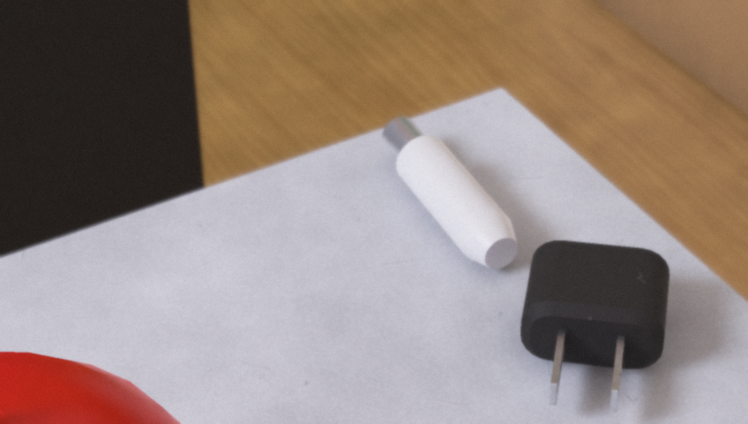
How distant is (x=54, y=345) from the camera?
419 millimetres

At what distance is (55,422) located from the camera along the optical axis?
0.294m

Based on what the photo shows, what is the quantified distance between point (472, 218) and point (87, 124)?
332 mm

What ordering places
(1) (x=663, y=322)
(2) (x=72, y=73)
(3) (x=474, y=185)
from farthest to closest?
(2) (x=72, y=73) → (3) (x=474, y=185) → (1) (x=663, y=322)

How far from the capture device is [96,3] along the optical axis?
0.706 metres

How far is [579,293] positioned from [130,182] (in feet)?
1.264

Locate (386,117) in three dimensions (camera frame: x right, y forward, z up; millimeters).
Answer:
(12, 1739, 87)

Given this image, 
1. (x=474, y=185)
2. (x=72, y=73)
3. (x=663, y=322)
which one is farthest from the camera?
(x=72, y=73)

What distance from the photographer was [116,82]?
730mm

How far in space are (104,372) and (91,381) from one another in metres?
0.011

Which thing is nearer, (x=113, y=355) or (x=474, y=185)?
(x=113, y=355)

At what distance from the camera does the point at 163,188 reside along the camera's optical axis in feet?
2.528

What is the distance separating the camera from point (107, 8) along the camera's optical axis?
0.710 meters

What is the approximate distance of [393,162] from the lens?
47.3 cm

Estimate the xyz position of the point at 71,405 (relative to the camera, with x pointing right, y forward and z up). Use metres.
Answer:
(-0.048, 0.298, -0.031)

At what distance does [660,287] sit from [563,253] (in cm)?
2.3

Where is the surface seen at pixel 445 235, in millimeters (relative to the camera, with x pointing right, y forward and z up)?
(17, 449, -6)

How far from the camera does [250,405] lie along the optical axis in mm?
402

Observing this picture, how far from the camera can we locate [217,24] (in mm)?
1875

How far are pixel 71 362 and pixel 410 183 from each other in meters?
0.157

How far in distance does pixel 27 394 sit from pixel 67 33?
16.67 inches

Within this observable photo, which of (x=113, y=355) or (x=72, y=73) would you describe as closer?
(x=113, y=355)

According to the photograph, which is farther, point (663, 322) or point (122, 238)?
point (122, 238)
